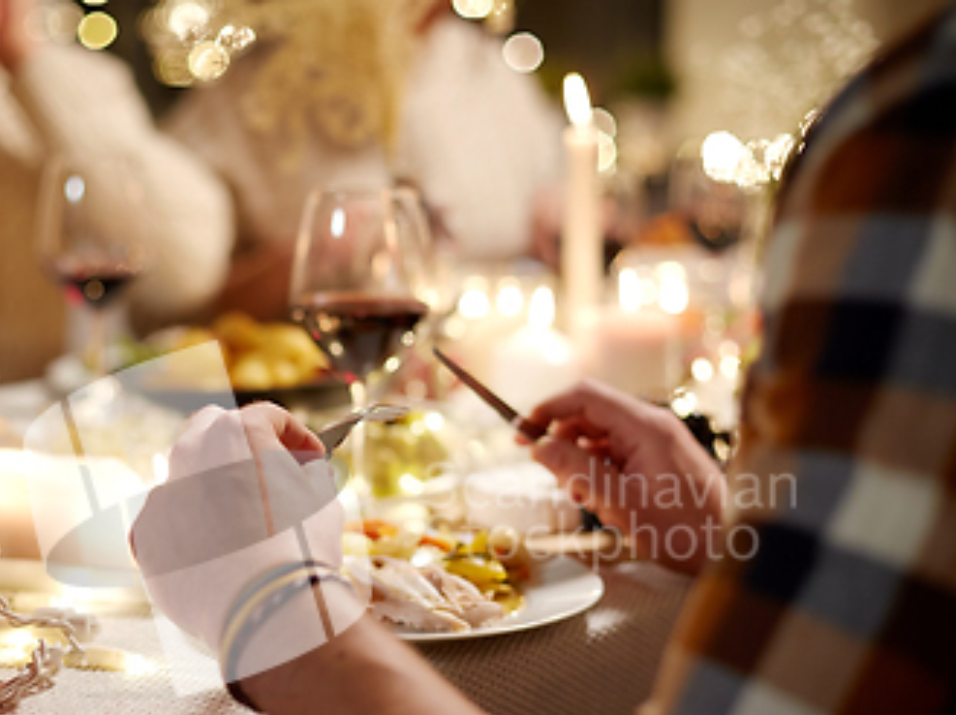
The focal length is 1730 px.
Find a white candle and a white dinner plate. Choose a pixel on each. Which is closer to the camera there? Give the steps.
White candle: at (582, 204), depth ≈ 161.5 cm
White dinner plate: at (539, 603), depth ≈ 98.2 cm
Compare the depths: 98.2 < 161.5
Closer to the camera: white dinner plate
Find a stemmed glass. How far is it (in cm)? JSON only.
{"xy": [364, 286], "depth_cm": 118.5}
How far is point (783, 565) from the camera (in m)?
0.659
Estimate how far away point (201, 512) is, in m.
0.805
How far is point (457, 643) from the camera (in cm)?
91.7
